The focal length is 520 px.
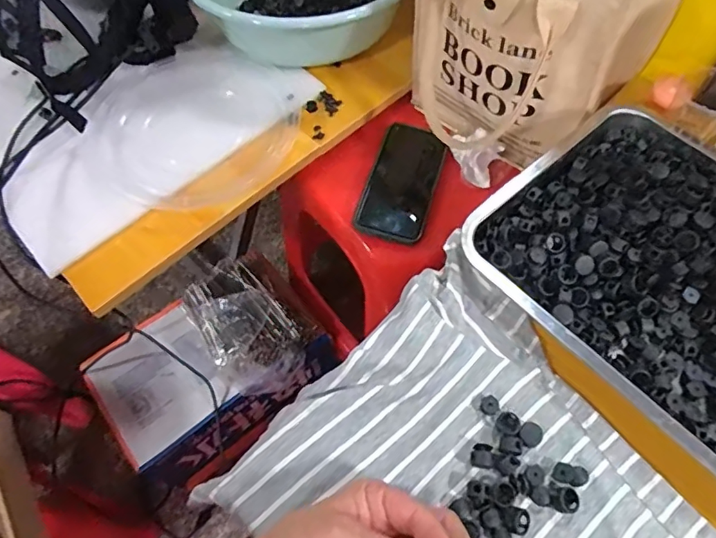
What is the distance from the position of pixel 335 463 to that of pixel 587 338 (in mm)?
219

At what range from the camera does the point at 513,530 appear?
35.4cm

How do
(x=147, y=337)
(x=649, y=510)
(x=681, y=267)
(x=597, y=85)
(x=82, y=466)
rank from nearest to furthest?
(x=649, y=510) < (x=681, y=267) < (x=597, y=85) < (x=147, y=337) < (x=82, y=466)

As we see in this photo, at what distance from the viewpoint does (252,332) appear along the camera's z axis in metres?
0.773

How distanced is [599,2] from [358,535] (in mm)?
452

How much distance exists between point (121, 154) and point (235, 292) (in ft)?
0.926

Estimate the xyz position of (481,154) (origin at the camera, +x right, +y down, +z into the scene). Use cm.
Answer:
(14.5, -13.4, 59.8)

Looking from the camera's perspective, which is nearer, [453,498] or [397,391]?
[453,498]

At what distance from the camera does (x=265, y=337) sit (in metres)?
0.769

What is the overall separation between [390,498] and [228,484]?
0.130m

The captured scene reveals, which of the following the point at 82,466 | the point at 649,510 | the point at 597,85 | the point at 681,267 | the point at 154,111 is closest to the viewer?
the point at 649,510

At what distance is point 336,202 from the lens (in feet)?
2.131

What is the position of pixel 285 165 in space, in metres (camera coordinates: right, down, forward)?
(-0.081, -0.117, 0.585)

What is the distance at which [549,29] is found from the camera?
44.7 centimetres

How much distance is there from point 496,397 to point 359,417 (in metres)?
0.109

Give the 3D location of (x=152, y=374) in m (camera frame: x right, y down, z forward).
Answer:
(-0.314, 0.161, 0.801)

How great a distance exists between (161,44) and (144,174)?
16.8cm

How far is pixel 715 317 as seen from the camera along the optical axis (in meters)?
0.400

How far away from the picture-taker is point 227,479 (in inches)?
15.46

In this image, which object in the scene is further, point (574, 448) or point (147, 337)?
point (147, 337)

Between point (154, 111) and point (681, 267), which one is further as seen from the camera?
point (154, 111)

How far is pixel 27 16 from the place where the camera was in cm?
62.6

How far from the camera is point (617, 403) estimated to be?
1.308 feet
